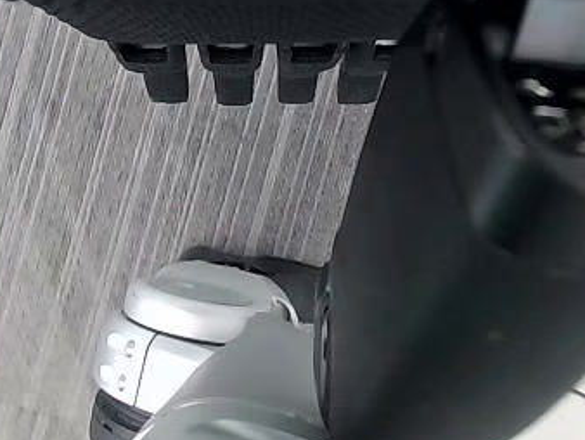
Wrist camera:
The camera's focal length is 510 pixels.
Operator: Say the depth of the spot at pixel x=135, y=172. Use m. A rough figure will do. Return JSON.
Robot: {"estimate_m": 0.59}
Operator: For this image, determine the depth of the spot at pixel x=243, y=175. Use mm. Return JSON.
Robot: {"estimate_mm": 606}
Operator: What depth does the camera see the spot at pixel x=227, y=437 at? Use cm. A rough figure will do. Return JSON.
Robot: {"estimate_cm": 10}
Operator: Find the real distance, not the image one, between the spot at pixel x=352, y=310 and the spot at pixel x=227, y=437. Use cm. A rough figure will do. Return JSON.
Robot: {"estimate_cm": 4}
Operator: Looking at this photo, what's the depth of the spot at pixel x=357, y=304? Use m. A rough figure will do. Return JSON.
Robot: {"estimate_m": 0.07}
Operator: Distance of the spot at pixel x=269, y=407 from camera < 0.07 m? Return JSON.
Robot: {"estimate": false}
